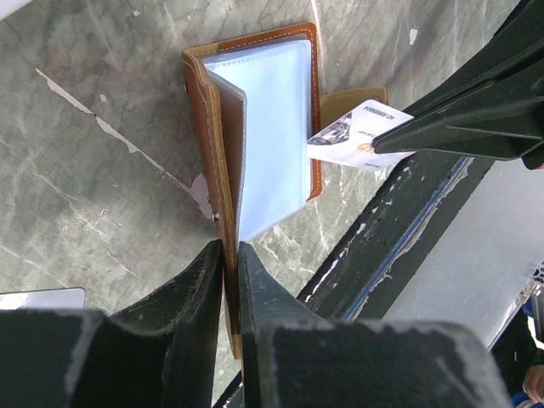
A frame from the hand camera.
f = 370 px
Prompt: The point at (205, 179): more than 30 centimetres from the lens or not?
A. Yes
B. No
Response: B.

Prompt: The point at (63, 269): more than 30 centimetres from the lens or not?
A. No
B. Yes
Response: A.

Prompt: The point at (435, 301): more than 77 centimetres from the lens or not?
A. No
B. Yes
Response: A.

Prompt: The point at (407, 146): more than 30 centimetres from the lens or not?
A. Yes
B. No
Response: B.

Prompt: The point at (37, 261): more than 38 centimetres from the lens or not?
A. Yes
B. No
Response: B.

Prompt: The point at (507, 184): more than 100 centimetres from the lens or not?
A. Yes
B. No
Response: B.

